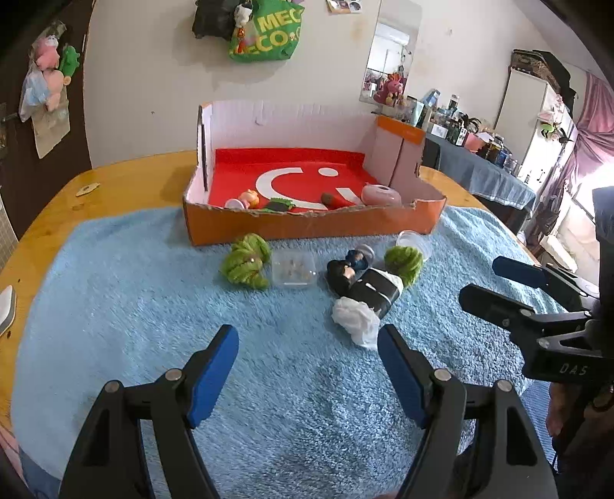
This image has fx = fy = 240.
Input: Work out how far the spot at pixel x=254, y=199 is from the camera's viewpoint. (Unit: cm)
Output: About 23.9 cm.
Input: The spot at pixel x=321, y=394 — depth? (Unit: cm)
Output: About 12.7 cm.
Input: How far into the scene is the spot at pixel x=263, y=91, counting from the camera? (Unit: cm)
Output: About 103.3 cm.
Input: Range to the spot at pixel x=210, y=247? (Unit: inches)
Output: About 8.0 in.
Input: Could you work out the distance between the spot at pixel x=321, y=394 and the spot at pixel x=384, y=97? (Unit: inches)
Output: About 62.5 in.
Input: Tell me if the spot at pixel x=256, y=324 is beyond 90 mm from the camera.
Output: Yes.
